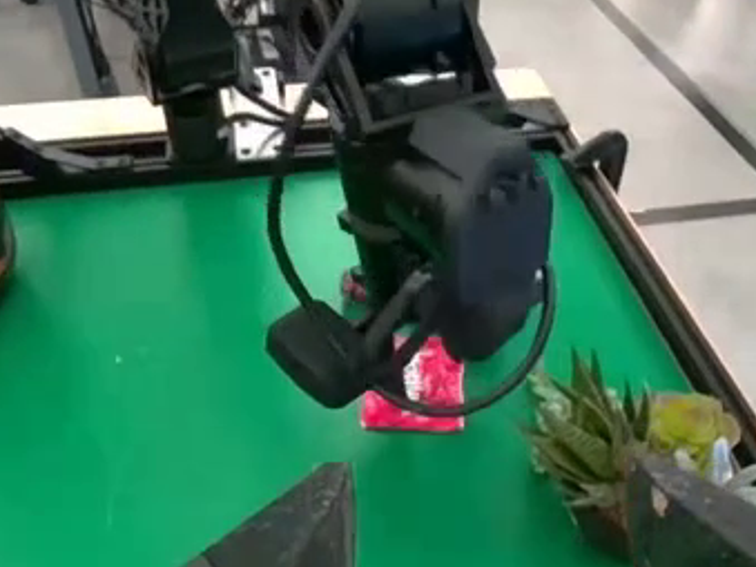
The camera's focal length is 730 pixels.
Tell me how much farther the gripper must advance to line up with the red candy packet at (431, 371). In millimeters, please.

406

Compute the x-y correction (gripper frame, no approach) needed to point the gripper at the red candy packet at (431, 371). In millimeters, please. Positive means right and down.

[1, 127]

